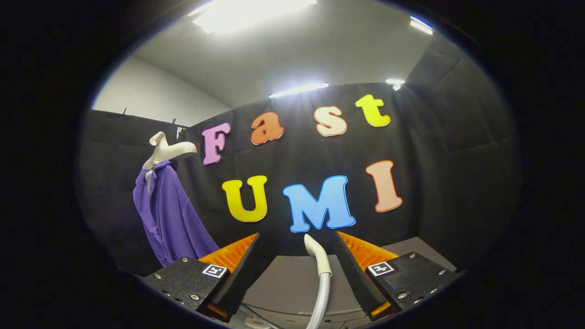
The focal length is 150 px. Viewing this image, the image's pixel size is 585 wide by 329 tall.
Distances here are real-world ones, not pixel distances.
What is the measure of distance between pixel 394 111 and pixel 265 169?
87.4cm

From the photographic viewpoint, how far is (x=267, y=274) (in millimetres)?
346

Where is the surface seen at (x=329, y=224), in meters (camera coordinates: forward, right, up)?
(0.692, 0.163, -0.308)

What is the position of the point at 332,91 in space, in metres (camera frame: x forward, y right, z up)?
(0.850, 0.233, 0.607)

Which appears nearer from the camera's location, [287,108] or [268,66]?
[287,108]

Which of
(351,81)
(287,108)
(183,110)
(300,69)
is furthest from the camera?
(351,81)

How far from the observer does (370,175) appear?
0.69 metres

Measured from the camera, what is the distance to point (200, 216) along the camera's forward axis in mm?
787

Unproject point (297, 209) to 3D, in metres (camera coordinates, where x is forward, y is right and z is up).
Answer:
(0.745, 0.003, -0.233)

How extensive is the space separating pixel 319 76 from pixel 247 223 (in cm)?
269.9

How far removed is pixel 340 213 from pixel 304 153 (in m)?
0.41

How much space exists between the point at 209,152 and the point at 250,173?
1.264ft

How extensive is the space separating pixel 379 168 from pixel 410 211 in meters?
0.33

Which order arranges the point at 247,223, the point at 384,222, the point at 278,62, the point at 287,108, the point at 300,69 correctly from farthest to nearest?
1. the point at 300,69
2. the point at 278,62
3. the point at 287,108
4. the point at 247,223
5. the point at 384,222

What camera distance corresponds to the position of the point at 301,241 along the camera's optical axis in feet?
2.33

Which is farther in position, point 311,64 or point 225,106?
point 225,106

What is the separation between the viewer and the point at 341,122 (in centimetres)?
79.0

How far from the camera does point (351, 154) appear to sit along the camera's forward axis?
73.9cm

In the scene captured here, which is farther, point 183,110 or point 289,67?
point 289,67

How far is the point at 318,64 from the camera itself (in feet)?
5.85

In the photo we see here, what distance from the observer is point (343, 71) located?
196.4 centimetres

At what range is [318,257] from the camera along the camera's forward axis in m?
0.36

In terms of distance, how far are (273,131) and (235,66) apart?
1.81 meters
